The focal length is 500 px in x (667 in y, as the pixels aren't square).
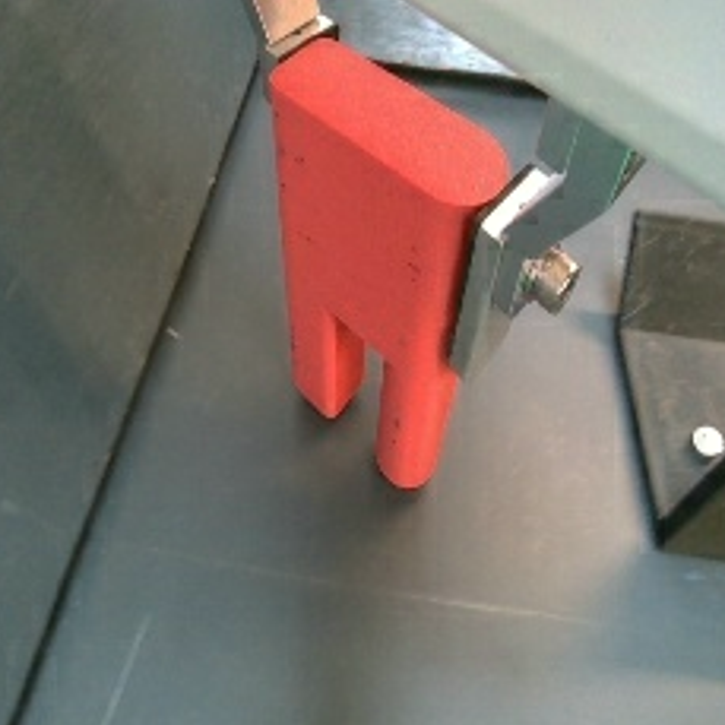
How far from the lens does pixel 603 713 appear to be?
6.41 inches

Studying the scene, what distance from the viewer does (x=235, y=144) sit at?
28.7 centimetres

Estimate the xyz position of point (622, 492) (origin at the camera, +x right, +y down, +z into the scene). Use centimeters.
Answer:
(10.4, 3.9, 19.9)

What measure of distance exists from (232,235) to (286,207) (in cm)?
10.6

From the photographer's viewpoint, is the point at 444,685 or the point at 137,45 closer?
the point at 444,685

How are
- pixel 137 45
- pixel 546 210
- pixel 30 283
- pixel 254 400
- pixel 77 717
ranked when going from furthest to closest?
pixel 137 45 > pixel 254 400 > pixel 30 283 > pixel 77 717 > pixel 546 210

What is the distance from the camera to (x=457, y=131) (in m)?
0.125

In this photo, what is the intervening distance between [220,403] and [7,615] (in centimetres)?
8.9

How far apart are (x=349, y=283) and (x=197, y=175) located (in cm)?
13.7

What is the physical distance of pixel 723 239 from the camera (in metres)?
0.220

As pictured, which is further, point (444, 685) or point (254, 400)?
point (254, 400)

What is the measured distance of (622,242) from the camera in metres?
0.267

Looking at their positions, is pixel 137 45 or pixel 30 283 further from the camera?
pixel 137 45

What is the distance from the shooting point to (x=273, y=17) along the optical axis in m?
0.139

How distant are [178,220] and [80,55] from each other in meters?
0.065

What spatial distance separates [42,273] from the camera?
0.179 metres

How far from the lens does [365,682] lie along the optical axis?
0.163 meters

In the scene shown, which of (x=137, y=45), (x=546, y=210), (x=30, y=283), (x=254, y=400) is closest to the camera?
(x=546, y=210)

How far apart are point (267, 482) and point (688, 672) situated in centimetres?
15.6

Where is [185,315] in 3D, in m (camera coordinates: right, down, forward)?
(-0.082, -0.017, 0.228)

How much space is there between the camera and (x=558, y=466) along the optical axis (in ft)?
0.666

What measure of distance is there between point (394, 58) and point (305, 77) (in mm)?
209

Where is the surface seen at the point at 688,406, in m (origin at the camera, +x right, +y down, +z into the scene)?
(0.138, 0.014, 0.211)
